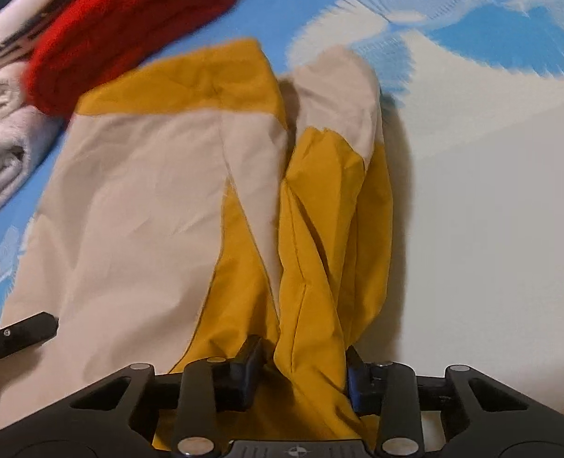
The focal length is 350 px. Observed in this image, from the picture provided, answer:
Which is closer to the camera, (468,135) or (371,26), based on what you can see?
(468,135)

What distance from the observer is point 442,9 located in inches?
12.72

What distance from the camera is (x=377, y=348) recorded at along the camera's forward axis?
0.176 meters

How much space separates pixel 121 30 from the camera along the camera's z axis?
62.9 cm

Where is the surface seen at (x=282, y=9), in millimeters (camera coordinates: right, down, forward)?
(-4, -383, 516)

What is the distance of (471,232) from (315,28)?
1.212ft

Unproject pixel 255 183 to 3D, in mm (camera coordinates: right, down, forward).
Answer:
(-14, -23, 176)

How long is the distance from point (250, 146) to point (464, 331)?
0.152 meters

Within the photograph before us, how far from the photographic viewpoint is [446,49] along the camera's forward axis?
28.1cm

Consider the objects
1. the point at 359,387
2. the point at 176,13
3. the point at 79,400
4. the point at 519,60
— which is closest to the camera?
the point at 79,400

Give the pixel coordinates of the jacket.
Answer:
(139, 208)

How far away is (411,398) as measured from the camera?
0.071 meters

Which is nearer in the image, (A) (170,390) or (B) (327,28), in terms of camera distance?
(A) (170,390)

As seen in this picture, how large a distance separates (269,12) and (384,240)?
541mm

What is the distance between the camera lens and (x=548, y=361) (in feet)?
0.423

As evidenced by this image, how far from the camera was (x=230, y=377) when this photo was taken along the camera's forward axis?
9.2cm

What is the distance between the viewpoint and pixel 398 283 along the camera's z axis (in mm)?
191

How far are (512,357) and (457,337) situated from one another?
0.033 metres
